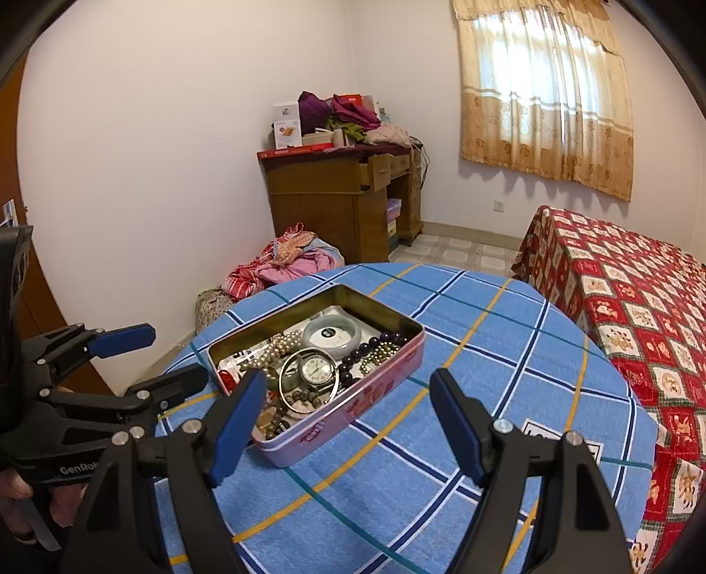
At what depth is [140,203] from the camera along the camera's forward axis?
2.626 ft

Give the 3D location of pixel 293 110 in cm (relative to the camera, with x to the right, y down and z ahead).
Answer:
(-26.1, -97.0, 110.8)

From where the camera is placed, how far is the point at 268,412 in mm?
249

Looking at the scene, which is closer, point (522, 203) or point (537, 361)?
point (537, 361)

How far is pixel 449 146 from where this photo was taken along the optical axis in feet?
5.82

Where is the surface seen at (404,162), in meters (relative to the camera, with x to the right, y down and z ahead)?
(0.404, -0.935, 1.627)

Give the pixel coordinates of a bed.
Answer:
(627, 300)

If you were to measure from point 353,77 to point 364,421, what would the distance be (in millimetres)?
2491

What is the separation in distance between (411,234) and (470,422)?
210.4 cm

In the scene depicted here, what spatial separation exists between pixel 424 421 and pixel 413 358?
0.07 m

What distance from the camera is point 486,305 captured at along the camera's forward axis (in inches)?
13.81

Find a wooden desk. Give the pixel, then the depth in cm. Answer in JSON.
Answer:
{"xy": [344, 199], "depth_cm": 121.5}

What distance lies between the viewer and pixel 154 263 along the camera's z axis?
0.94 m

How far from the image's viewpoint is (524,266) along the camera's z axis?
1.24 metres

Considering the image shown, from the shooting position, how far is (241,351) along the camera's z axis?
1.011ft

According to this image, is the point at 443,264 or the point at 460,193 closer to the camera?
the point at 443,264

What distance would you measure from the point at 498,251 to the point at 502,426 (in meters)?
2.25

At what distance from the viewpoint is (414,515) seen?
0.15 metres

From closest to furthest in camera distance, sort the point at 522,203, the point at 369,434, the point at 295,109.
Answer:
the point at 369,434
the point at 295,109
the point at 522,203
